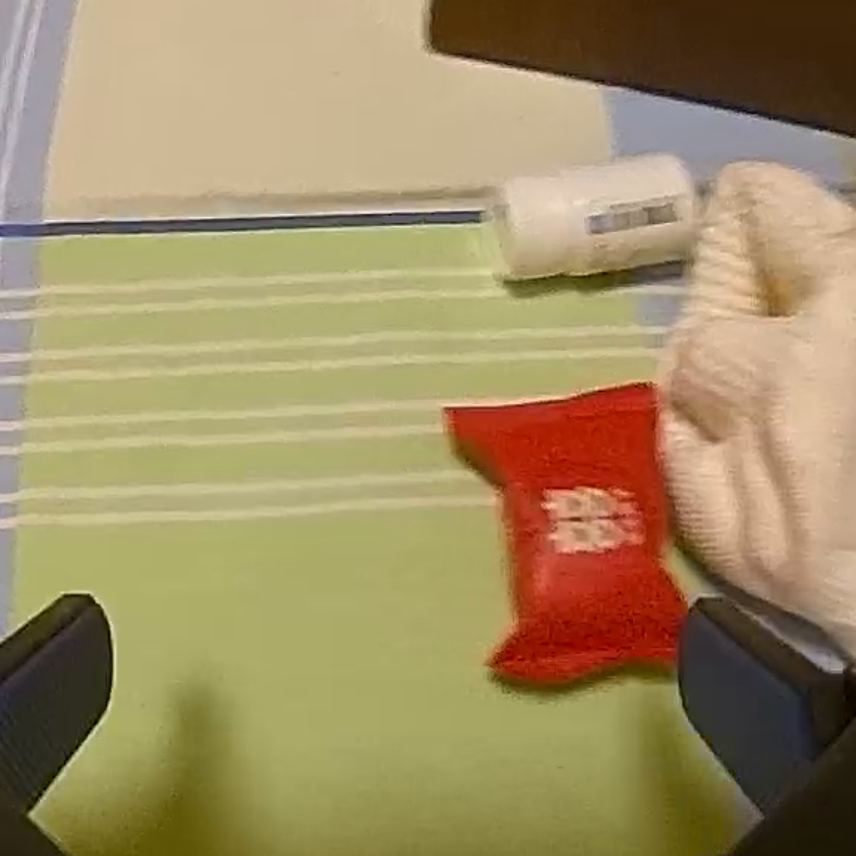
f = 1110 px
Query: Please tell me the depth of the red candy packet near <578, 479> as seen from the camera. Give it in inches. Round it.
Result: Around 9 in
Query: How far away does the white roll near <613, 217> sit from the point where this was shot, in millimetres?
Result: Around 254 mm
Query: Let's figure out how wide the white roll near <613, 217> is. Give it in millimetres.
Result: Around 25 mm
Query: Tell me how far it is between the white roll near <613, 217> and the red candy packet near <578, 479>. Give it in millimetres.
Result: Around 67 mm
